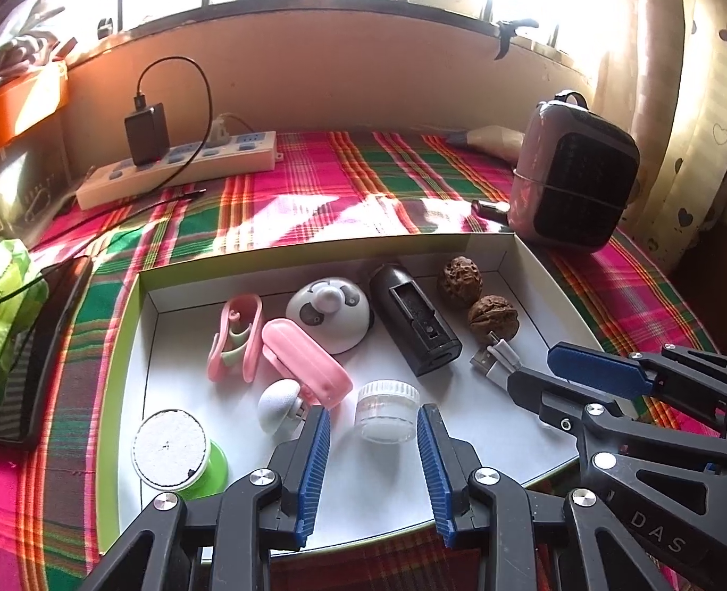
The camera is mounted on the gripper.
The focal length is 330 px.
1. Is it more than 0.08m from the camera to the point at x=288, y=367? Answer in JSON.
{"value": true}
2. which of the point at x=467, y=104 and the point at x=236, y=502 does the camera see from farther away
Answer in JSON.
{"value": "point at x=467, y=104"}
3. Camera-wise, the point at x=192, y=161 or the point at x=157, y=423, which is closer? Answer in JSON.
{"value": "point at x=157, y=423"}
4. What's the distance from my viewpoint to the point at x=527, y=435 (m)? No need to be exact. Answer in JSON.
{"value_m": 0.14}
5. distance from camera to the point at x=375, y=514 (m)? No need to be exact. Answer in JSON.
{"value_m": 0.11}
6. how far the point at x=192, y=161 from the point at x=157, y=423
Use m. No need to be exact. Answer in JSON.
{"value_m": 0.29}
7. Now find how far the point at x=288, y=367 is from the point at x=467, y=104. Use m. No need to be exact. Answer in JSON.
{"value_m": 0.51}
